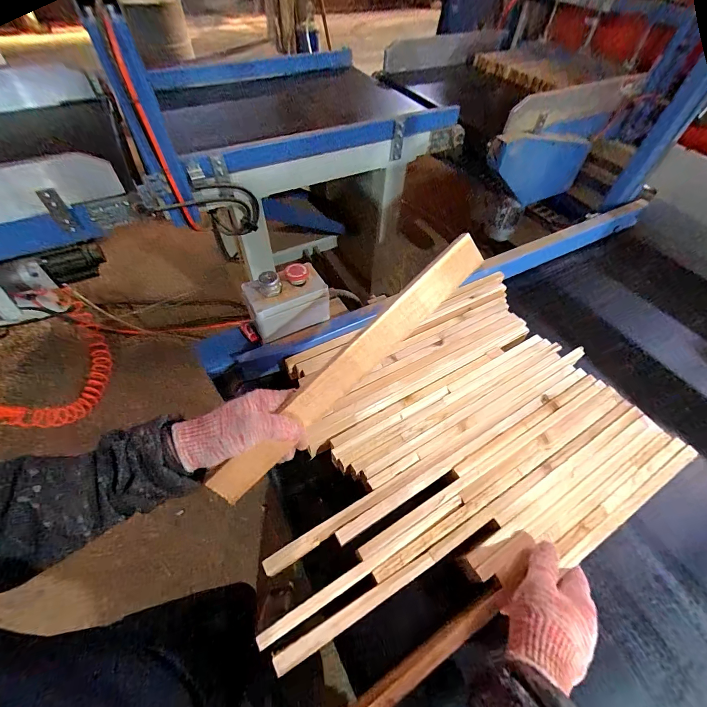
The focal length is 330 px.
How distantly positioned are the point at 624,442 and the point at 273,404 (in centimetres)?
51.3

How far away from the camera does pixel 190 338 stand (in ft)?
5.60

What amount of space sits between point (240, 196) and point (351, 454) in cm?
93.5

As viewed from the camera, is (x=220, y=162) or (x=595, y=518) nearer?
(x=595, y=518)

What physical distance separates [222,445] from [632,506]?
0.53 m

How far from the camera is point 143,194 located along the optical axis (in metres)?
0.92

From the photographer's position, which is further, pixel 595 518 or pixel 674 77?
pixel 674 77

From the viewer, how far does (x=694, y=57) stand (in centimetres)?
132.4

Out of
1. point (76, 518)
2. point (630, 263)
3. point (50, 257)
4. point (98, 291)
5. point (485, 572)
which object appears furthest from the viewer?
point (98, 291)

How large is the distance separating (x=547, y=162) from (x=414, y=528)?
1.61 m

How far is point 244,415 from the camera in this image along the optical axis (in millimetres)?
377

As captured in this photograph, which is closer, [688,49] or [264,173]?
[264,173]

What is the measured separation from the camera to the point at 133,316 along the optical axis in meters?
1.76

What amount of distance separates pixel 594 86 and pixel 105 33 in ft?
5.33

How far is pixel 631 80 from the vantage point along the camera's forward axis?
1379mm

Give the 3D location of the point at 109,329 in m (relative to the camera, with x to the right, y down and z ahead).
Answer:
(-1.254, -0.125, 1.710)

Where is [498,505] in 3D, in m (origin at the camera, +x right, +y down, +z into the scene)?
(0.191, 0.201, 0.439)

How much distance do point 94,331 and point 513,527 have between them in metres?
2.02

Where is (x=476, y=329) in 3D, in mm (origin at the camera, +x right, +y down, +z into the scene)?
(229, -44, 617)

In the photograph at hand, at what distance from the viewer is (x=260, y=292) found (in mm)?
524

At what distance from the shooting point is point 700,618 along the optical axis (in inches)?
16.17

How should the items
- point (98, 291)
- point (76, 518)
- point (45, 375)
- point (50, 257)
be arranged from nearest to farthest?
point (76, 518) < point (50, 257) < point (45, 375) < point (98, 291)

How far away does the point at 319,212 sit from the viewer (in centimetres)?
158.4
